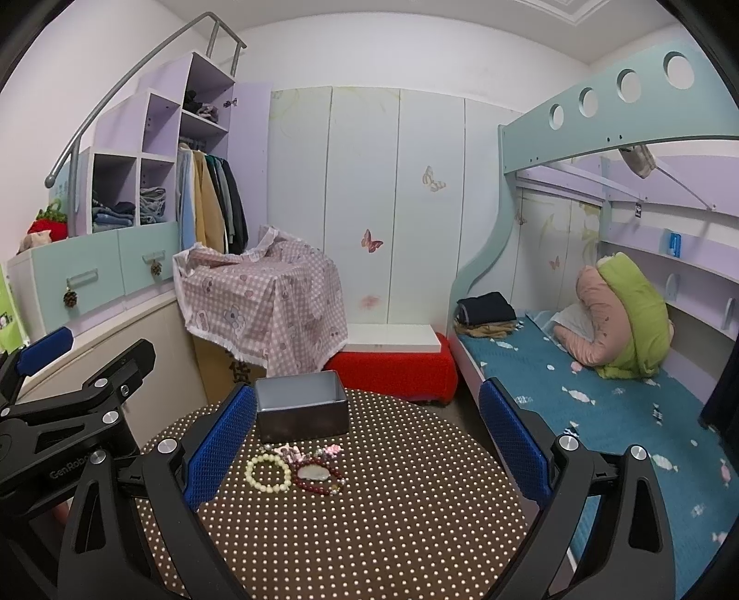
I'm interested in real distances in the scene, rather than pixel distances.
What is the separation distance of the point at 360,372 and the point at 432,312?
612 mm

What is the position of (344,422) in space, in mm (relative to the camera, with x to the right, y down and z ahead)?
(-30, 179, 420)

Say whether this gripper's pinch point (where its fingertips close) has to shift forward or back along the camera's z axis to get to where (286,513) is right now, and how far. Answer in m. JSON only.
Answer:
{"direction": "forward", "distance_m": 0.146}

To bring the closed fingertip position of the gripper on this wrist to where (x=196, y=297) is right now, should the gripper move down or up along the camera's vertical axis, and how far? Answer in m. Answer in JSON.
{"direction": "up", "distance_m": 0.078}

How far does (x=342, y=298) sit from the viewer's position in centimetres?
174.9

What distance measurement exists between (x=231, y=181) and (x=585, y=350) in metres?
2.067

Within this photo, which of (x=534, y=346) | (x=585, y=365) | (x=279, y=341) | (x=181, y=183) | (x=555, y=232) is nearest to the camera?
(x=279, y=341)

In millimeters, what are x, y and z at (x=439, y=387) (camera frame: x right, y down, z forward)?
(419, 439, 1504)

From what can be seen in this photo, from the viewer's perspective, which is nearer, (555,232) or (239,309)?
(239,309)

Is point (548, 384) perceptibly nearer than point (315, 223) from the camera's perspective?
Yes

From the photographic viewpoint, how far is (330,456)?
37.7 cm

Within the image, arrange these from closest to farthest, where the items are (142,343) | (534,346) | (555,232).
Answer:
(142,343) < (534,346) < (555,232)

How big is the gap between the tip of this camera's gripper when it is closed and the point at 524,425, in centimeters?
7.4

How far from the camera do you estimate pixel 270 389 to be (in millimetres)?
434

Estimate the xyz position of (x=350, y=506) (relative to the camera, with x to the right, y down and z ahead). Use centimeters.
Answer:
(-1.8, 25.0, 29.6)

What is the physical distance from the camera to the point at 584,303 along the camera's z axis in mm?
1218

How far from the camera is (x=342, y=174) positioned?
5.011ft

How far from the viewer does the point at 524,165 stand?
1164 mm

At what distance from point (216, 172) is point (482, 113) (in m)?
1.588

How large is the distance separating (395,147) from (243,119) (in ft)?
3.086

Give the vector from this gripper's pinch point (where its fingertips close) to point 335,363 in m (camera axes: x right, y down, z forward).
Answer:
(-0.153, 0.254, 1.338)

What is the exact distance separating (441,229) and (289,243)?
2.868 ft

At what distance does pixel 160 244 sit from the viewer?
93.9cm

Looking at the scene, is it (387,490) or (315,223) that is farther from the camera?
(315,223)

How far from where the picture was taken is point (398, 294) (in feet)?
5.690

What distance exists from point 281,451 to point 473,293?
157.3 centimetres

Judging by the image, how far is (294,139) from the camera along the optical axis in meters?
1.457
